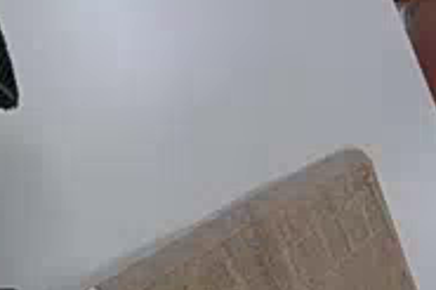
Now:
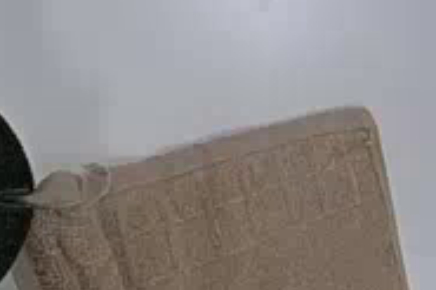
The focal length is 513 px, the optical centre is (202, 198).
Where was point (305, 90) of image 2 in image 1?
[299, 140]
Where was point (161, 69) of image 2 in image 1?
[178, 142]
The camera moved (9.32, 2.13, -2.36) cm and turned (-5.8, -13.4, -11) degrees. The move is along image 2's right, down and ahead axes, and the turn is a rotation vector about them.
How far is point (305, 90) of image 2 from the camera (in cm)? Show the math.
Match in image 1: (299, 140)
Lens distortion: small
Corrected for the turn = (299, 140) rotated by (5.8, 13.4, 11) degrees = (449, 114)
Shift in x = 449 - 305 = 144 px
Pixels from centre = 449 - 202 = 247 px
Depth = (focal length * move right - pixels from centre * move ahead) / shift = (513 * 9.32 - 247 * (-2.36)) / 144 = (4781.16 - (-582.92)) / 144 = 5364.08 / 144 = 37.3 cm
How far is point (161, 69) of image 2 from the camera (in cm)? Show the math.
Match in image 1: (178, 142)
Lens distortion: small
Corrected for the turn = (178, 142) rotated by (5.8, 13.4, 11) degrees = (316, 95)
Shift in x = 316 - 161 = 155 px
Pixels from centre = 316 - 202 = 114 px
Depth = (focal length * move right - pixels from centre * move ahead) / shift = (513 * 9.32 - 114 * (-2.36)) / 155 = (4781.16 - (-269.04)) / 155 = 5050.2 / 155 = 32.6 cm
